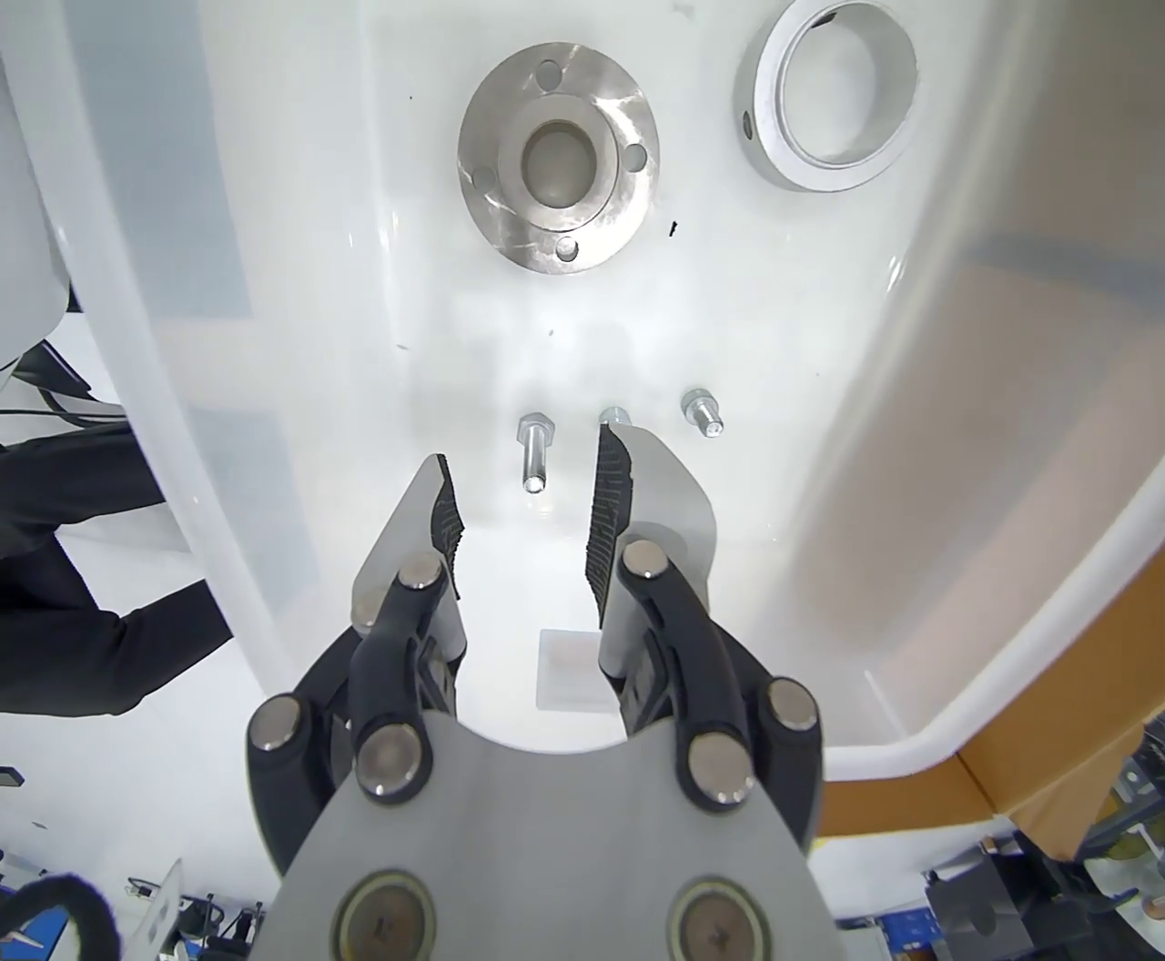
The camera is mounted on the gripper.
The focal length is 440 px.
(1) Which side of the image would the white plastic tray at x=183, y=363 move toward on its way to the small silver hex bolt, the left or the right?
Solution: right
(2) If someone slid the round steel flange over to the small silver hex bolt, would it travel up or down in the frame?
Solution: down
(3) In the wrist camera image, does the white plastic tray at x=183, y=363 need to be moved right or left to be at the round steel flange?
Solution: right
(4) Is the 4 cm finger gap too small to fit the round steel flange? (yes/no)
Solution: yes
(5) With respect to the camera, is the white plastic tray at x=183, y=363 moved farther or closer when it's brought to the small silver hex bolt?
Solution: farther
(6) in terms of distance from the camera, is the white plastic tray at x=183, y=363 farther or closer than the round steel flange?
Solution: closer
